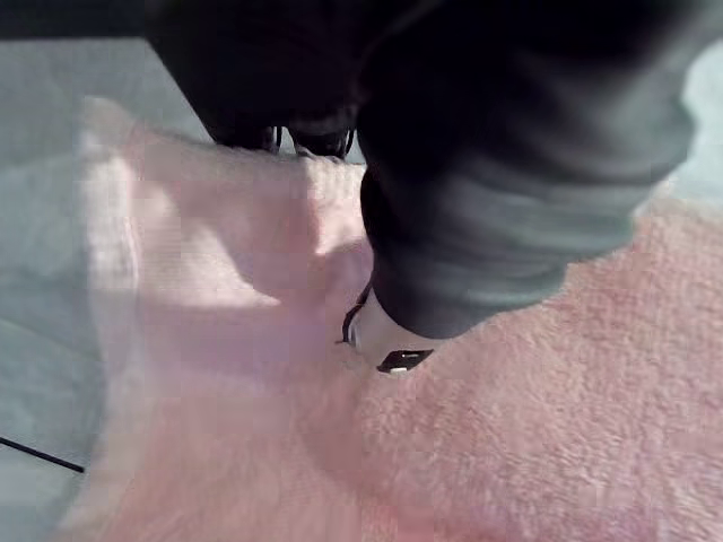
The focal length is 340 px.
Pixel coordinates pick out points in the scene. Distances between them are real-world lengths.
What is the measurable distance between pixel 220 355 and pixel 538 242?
0.143 m

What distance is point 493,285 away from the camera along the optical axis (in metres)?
0.083

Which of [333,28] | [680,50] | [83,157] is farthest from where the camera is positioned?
[83,157]

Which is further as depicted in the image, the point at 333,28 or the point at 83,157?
the point at 83,157

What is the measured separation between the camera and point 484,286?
0.082 meters

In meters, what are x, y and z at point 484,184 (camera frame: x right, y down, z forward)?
(0.021, -0.018, 0.062)

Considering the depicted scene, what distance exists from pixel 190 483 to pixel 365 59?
17.4 cm

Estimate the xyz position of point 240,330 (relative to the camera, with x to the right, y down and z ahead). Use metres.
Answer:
(-0.060, 0.021, 0.157)

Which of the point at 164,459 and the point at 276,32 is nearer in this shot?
the point at 276,32

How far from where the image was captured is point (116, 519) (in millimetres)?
148

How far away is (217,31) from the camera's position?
0.069 metres

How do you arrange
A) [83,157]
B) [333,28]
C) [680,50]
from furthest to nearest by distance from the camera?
1. [83,157]
2. [333,28]
3. [680,50]

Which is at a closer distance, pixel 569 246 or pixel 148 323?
pixel 569 246

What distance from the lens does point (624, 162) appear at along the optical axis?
0.189 feet

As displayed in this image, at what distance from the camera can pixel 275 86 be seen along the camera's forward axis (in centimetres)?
7.8

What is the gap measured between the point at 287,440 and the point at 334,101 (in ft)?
0.450

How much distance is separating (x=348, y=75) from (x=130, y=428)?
0.179 meters

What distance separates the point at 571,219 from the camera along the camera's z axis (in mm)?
67

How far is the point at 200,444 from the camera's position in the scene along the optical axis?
6.14 inches

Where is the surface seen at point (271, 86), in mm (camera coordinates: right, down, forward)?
(-22, -45, 78)

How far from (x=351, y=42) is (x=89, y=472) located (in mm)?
200

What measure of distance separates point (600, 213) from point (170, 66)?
99mm

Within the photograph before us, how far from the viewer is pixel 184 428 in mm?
158
